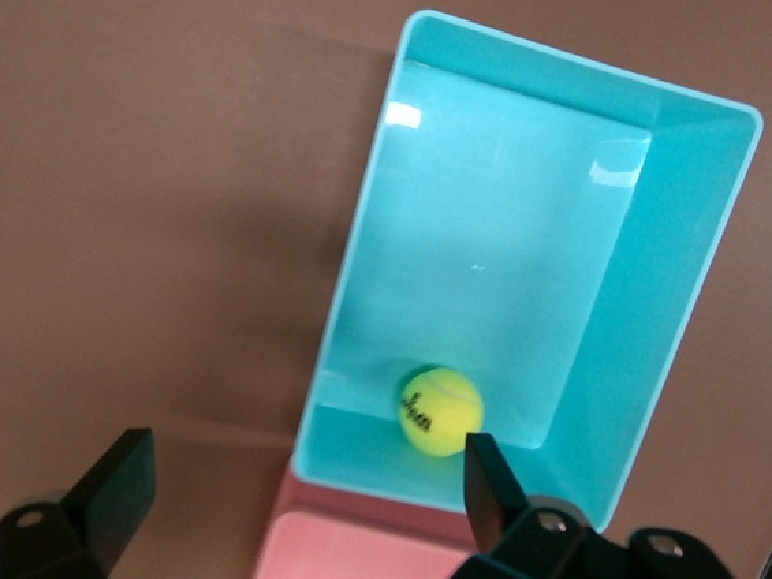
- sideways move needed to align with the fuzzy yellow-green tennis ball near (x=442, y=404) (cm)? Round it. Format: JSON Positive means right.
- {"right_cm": 8}
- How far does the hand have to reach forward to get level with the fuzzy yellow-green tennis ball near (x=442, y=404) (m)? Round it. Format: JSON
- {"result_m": 0.24}
